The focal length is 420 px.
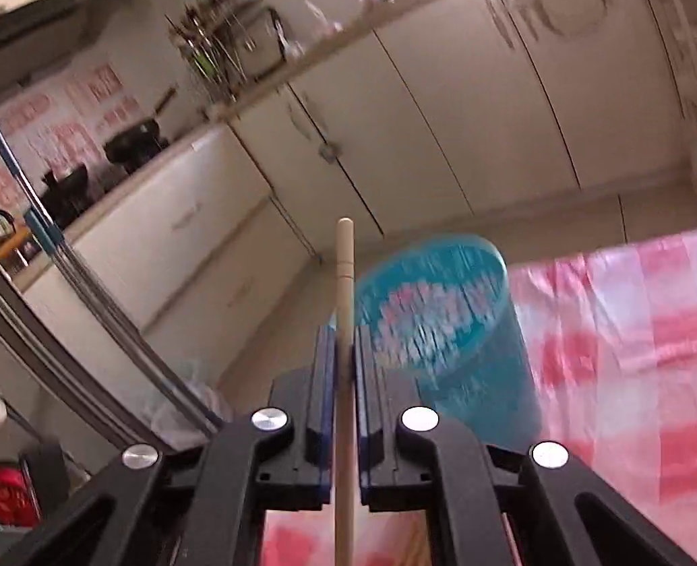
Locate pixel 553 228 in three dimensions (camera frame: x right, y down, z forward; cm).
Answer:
(62.4, -15.5, 114.9)

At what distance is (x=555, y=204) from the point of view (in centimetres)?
115.3

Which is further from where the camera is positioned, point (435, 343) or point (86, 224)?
point (86, 224)

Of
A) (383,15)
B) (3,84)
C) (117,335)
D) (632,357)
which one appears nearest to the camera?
(632,357)

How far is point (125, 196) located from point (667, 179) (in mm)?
1635

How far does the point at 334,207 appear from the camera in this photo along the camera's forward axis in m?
1.557

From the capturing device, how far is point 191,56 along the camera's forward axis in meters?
1.748

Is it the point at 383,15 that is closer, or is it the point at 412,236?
the point at 383,15

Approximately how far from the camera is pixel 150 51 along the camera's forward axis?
69.43 inches

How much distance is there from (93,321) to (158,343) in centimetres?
22.4

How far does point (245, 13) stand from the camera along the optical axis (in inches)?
62.37

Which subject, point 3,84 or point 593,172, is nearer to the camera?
point 593,172

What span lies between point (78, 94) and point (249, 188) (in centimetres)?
101.3

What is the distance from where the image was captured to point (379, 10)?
96.2cm

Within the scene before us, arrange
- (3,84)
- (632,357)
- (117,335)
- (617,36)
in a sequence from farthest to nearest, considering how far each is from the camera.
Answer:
(3,84)
(617,36)
(117,335)
(632,357)

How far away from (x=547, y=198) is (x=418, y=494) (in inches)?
49.99

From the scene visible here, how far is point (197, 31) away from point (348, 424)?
2.128 metres

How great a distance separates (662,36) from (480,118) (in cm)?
58.5

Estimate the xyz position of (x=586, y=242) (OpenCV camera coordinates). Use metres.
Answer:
(0.666, -0.096, 1.020)

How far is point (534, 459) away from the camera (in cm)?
6.6

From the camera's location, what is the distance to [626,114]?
849mm

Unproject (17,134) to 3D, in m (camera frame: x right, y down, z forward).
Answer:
(-1.424, -0.587, 1.265)

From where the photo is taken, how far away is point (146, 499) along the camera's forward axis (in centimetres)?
5.9
